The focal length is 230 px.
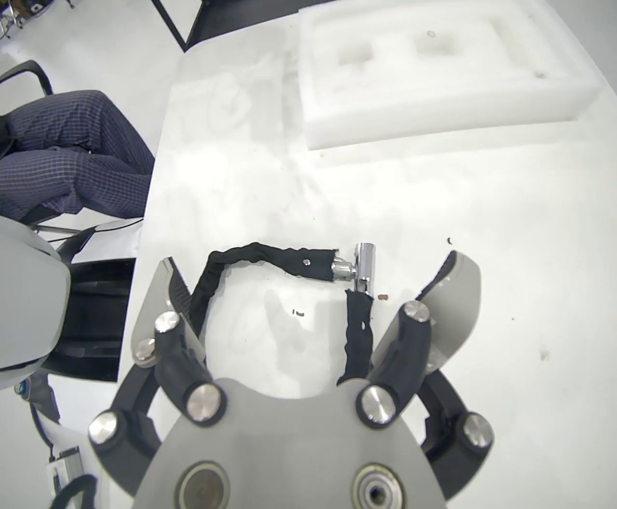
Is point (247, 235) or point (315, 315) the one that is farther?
point (247, 235)

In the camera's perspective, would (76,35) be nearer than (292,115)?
No

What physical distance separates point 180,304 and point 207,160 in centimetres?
25.3

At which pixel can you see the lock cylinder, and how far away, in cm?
(363, 265), 21.4 cm

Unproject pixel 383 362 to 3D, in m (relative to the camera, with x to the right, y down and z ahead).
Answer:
(0.025, 0.037, 0.075)

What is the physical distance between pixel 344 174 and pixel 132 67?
1858 millimetres

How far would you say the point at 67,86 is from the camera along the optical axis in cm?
142.9

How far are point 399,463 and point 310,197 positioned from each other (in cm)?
23.2

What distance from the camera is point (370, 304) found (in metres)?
0.20

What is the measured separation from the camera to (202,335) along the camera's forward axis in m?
0.23

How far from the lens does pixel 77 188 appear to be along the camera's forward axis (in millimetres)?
523

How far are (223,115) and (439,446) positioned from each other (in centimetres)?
38.4

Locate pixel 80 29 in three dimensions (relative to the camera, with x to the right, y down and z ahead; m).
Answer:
(-1.903, -1.861, 1.665)

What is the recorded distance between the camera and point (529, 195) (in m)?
0.21

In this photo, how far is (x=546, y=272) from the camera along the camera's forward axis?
19.2 cm

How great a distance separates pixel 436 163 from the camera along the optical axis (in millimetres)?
240

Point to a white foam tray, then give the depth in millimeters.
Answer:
(434, 106), 230 millimeters

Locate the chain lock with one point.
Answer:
(250,253)

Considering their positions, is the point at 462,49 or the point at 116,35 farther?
the point at 116,35

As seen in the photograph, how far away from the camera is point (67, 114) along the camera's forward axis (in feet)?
1.74
